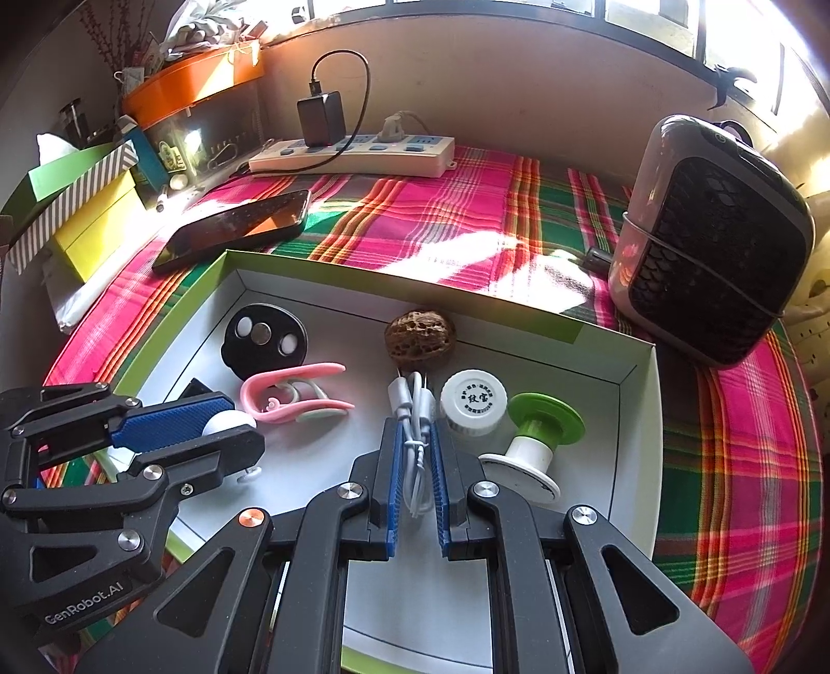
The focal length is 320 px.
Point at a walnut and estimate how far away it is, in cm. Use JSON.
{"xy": [420, 339], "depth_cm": 13.3}
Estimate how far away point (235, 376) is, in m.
0.157
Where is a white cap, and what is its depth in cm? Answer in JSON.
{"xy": [473, 401], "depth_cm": 12.3}
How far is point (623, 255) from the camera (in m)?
0.148
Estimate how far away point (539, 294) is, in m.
0.183
